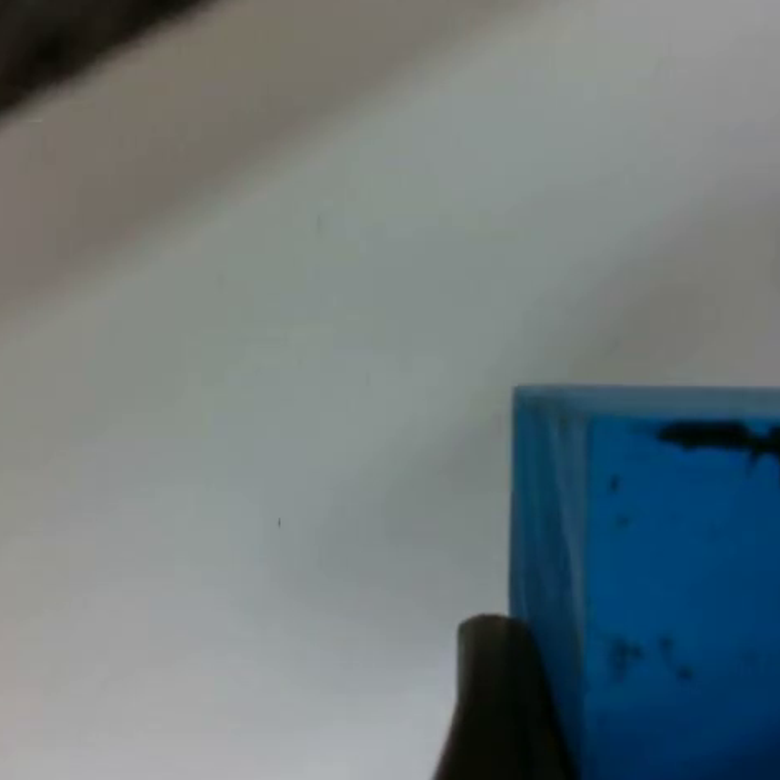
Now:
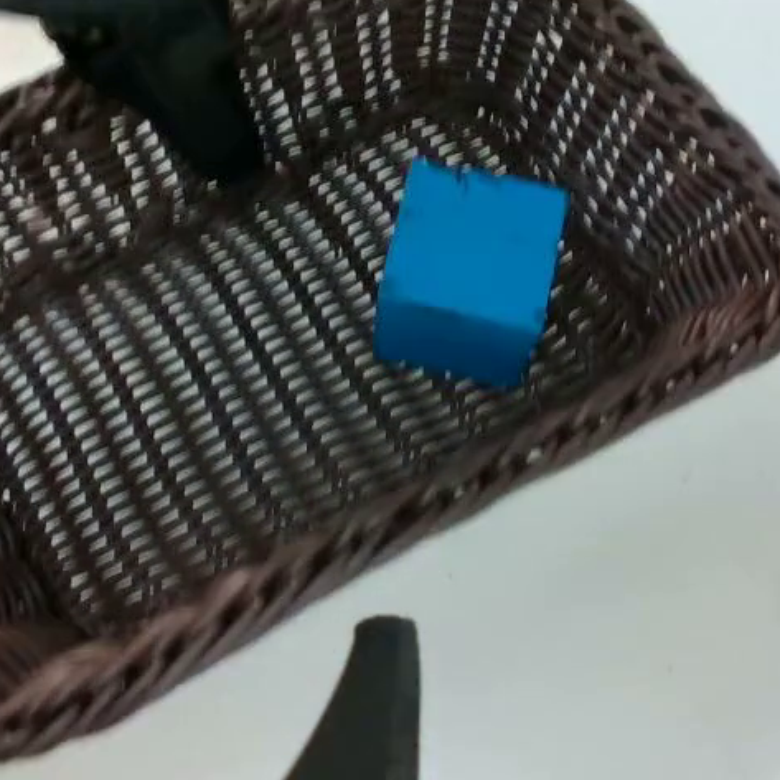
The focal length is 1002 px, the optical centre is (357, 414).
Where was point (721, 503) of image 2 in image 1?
[684, 127]
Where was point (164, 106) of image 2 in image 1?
out of view
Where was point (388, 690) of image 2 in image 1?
on the gripper
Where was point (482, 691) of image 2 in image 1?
[351, 385]
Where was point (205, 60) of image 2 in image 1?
out of view
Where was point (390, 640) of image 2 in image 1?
on the gripper
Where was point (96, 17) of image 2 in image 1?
out of view
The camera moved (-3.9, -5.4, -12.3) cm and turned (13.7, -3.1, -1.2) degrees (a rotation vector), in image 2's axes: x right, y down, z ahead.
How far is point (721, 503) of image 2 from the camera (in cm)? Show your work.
Same point in image 1: (684, 127)
Lens distortion: small
Without the rotation = (684, 127) rotated by (-13.7, 3.1, 1.2) degrees = (735, 378)
Shift in y = 378 - 503 = -125 px
Pixels from centre = 378 - 414 = -36 px
Depth = (focal length * move down - pixels from centre * move ahead) / shift = (1002 * (-5.4) - (-36) * (-12.3)) / (-125) = (-5410.8 - 442.8) / (-125) = -5853.6 / (-125) = 46.8 cm
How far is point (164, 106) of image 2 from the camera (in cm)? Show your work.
Same point in image 1: out of view, so can't triangulate
Depth ~ 31.8 cm
